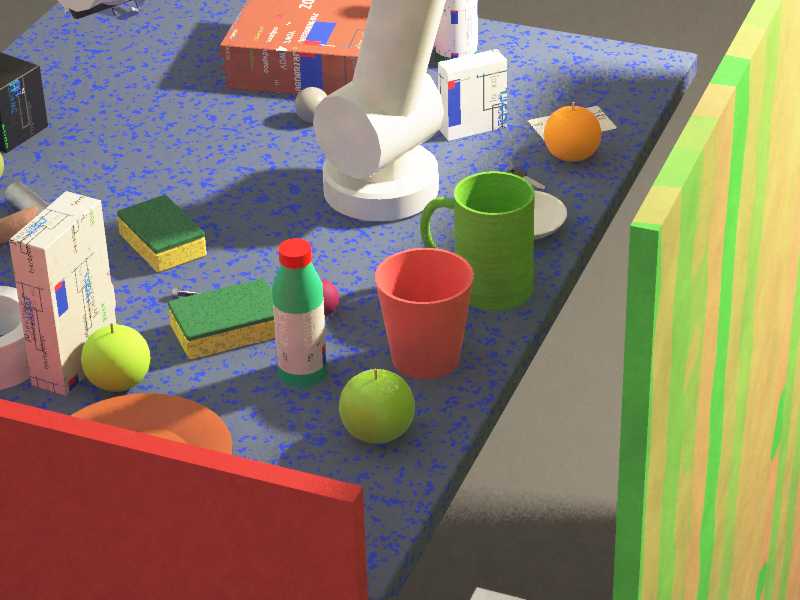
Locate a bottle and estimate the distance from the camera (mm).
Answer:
(299, 317), 1934 mm

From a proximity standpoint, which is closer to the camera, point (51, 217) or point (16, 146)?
point (51, 217)

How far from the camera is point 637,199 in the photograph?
137.03 inches

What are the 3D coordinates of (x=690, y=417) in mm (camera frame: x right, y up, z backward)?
(231, -93, -1676)

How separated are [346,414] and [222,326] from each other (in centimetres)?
19.4

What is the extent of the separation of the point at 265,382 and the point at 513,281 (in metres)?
0.266

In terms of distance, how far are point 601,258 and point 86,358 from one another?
151.9cm

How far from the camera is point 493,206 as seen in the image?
6.868 feet

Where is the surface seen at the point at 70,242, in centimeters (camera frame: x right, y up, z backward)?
(-29.9, 5.2, -191.9)

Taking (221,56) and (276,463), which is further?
(221,56)

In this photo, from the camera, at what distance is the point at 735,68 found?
1603 millimetres

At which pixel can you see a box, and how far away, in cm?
[62, 288], 192.6 cm

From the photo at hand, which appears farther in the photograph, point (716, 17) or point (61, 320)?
point (716, 17)

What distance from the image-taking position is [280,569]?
1.667 meters

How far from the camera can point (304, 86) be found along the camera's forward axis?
242.4 cm

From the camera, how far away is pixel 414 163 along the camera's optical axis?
223.7 cm

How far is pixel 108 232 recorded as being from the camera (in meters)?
2.206

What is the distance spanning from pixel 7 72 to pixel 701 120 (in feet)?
3.379

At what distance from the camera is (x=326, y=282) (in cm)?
205.8
